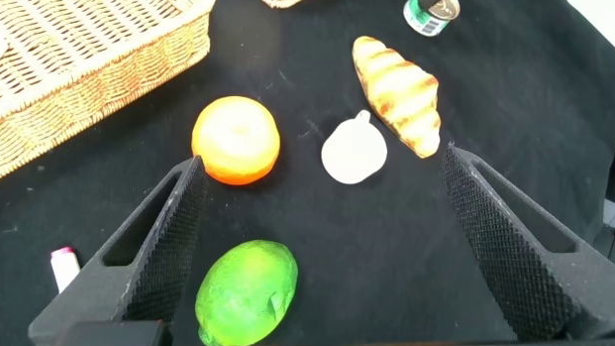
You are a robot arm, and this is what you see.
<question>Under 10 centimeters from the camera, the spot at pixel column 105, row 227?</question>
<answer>no</answer>
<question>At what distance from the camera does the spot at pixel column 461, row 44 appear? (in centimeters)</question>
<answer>46.5 centimeters</answer>
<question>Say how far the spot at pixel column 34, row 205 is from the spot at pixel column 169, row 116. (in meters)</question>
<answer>0.124 meters</answer>
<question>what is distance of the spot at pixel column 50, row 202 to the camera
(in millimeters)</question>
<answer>237 millimeters</answer>
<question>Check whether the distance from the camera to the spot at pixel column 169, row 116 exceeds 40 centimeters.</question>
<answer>no</answer>
